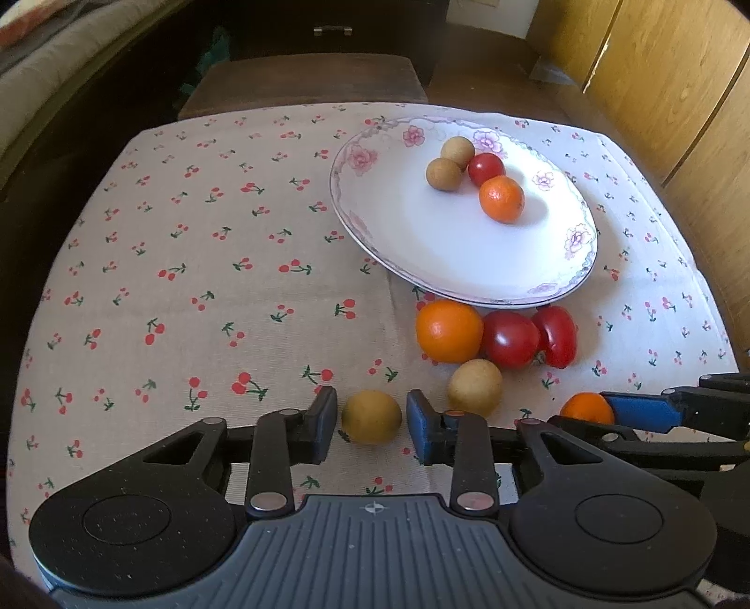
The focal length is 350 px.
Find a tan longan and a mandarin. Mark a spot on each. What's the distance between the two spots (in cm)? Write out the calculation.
Tan longan: at (371, 416), depth ≈ 14.4 cm
Mandarin: at (502, 198), depth ≈ 21.5 cm
Difference in the image plane ≈ 14.9 cm
Depth difference = 21.5 - 14.4 = 7.1 cm
Total distance = √(difference in the image plane² + depth difference²) = √(14.9² + 7.1²) = 16.5 cm
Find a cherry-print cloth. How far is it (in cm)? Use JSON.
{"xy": [197, 244], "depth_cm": 20.9}
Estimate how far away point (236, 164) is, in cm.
25.5
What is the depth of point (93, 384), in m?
0.153
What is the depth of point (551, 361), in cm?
17.9
